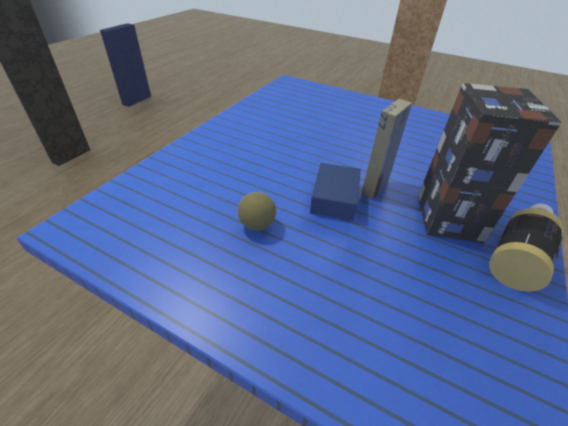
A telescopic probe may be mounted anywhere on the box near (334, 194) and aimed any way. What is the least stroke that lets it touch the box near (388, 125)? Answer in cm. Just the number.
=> 0.8
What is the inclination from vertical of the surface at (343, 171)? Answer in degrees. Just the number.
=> 90
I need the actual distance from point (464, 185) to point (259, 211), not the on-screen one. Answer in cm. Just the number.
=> 27.3
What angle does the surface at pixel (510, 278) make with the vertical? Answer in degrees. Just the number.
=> 0
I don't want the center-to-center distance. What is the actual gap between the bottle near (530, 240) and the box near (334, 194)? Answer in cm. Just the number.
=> 18.6
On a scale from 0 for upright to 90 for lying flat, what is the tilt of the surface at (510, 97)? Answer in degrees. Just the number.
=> 90
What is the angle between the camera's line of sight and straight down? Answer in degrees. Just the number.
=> 48
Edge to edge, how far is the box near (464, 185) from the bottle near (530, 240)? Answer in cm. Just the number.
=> 1.3
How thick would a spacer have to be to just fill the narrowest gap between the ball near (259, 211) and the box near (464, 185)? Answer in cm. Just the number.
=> 22.8
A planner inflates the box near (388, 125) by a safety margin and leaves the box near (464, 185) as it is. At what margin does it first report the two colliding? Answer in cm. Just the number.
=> 5.5
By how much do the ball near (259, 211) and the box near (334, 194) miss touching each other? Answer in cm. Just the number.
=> 5.8
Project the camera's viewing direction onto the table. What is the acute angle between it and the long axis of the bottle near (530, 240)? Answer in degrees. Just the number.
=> 38
